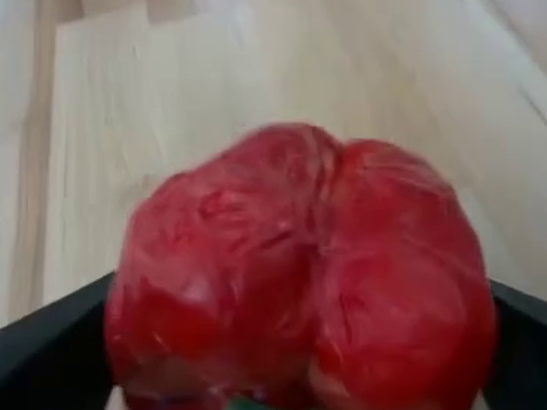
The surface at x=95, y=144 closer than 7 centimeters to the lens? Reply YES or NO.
NO.
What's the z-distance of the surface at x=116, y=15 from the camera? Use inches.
8.7 inches.
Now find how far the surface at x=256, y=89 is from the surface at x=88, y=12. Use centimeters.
10.4 centimeters.
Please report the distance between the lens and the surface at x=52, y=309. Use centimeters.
8.3 centimeters.
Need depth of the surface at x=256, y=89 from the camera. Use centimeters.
18.2 centimeters.
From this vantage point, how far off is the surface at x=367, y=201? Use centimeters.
7.9 centimeters.
